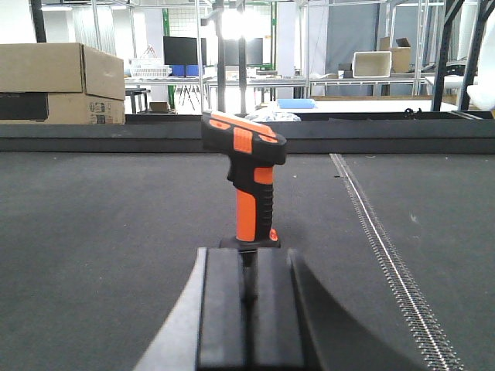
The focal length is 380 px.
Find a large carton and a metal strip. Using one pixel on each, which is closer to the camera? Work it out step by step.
Large carton: at (57, 83), depth ≈ 105.4 cm
Metal strip: at (437, 351), depth ≈ 32.6 cm
Comparison: 32.6 < 105.4
Closer to the camera: metal strip
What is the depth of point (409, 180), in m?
0.77
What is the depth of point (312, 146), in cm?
101.0
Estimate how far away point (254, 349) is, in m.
0.08
